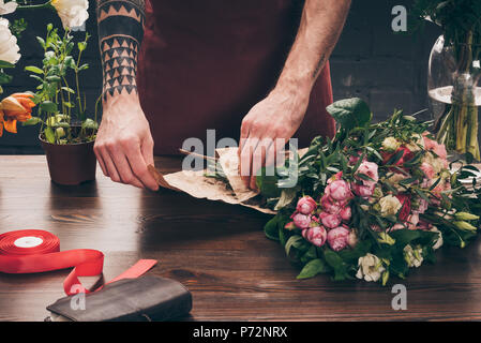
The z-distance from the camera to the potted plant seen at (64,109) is 145.5cm.
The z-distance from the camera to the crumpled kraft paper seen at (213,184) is 137.1cm.
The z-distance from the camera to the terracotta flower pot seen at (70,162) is 143.1cm.
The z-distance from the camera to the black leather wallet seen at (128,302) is 105.0cm.
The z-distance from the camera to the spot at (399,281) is 116.0cm.
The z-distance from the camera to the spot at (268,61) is 165.5cm.
